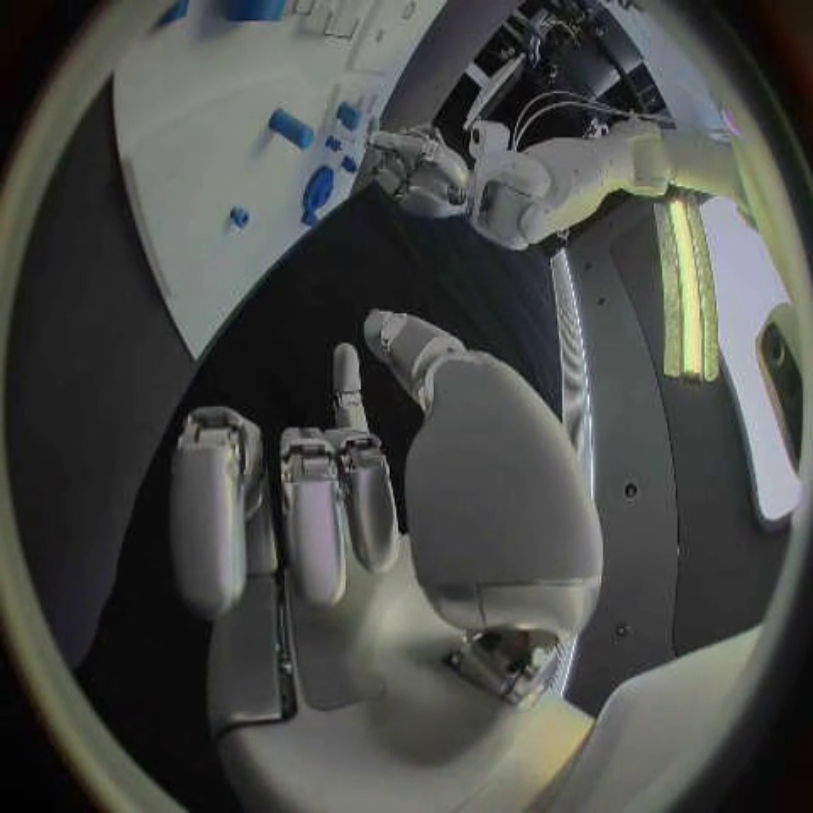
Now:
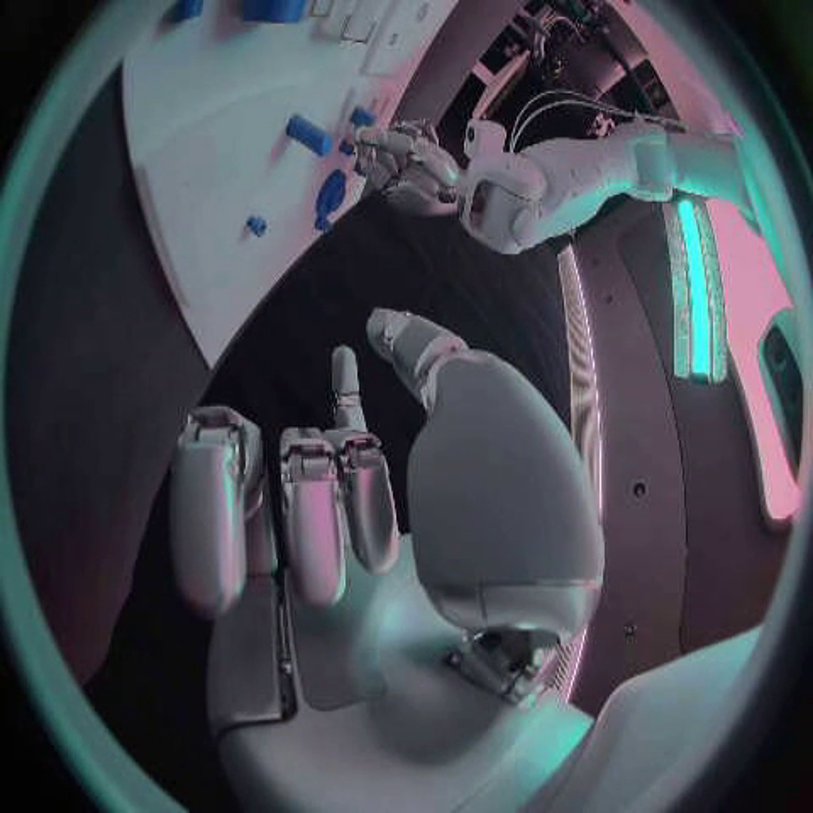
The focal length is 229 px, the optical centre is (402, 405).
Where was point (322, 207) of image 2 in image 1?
[309, 202]
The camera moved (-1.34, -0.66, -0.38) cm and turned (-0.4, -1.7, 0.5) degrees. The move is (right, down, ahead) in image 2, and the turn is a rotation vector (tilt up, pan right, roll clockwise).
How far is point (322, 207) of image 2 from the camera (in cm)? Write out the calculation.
In image 1: (309, 202)
Lens distortion: too large to triangulate
Depth ≈ 27.5 cm
